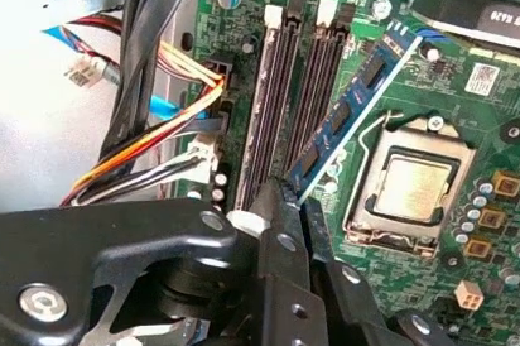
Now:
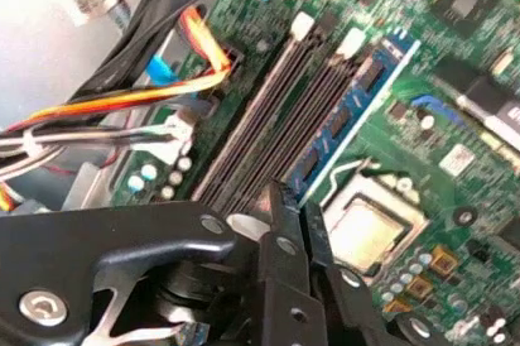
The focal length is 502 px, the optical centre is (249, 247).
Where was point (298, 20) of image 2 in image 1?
[267, 13]
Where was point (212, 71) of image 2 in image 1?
[209, 89]
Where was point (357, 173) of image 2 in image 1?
[384, 129]
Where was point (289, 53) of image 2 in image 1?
[273, 44]
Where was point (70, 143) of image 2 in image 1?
[110, 197]
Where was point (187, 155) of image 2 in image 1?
[219, 171]
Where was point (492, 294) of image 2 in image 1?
out of view
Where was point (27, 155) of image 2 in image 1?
hidden
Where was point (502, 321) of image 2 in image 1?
out of view
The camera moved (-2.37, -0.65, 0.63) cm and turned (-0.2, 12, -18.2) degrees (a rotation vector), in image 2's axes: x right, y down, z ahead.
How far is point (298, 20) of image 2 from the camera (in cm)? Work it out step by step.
Match in image 1: (267, 13)
Lens distortion: small
Without the rotation = (267, 13) rotated by (0.2, -12, 18.2) degrees = (236, 12)
Parallax in x = 236 - 298 = -62 px
Pixels from centre = 236 - 249 = -13 px
Depth = (focal length * move right - pixels from centre * move ahead) / parallax = (502 * (-2.37) - (-13) * 0.63) / (-62) = (-1189.74 - (-8.19)) / (-62) = -1181.55 / (-62) = 19.1 cm
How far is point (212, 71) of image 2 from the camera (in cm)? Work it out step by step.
Match in image 1: (209, 89)
Lens distortion: small
Without the rotation = (209, 89) rotated by (0.2, -12, 18.2) degrees = (156, 61)
Parallax in x = 156 - 212 = -56 px
Pixels from centre = 156 - 249 = -93 px
Depth = (focal length * move right - pixels from centre * move ahead) / parallax = (502 * (-2.37) - (-93) * 0.63) / (-56) = (-1189.74 - (-58.59)) / (-56) = -1131.15 / (-56) = 20.2 cm
